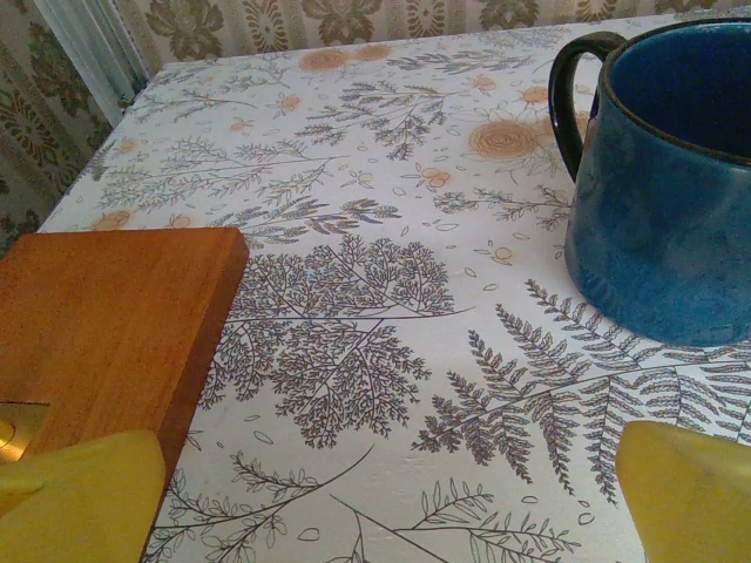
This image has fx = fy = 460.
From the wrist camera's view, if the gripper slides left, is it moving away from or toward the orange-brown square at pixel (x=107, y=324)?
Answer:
toward
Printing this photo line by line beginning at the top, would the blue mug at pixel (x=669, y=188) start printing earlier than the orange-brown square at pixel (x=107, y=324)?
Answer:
yes
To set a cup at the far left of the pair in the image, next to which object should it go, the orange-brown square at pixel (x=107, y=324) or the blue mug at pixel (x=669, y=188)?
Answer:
the orange-brown square
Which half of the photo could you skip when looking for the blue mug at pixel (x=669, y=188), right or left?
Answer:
left
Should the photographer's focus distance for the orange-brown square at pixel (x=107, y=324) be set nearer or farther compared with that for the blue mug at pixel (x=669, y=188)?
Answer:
farther
